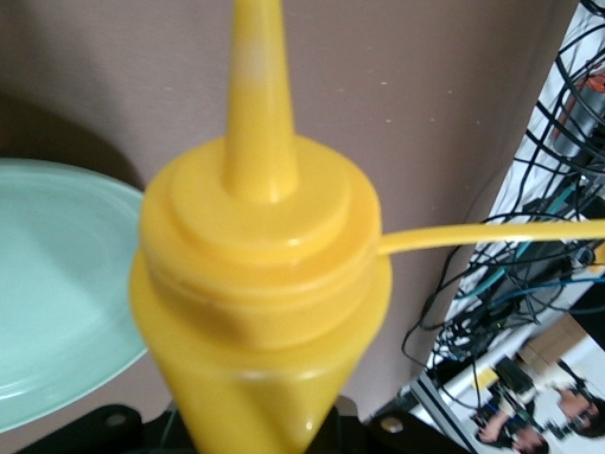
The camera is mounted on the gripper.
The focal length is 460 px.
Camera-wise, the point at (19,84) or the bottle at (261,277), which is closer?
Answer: bottle at (261,277)
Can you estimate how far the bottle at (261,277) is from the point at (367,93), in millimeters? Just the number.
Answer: 245
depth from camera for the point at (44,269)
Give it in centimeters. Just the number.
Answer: 24.4
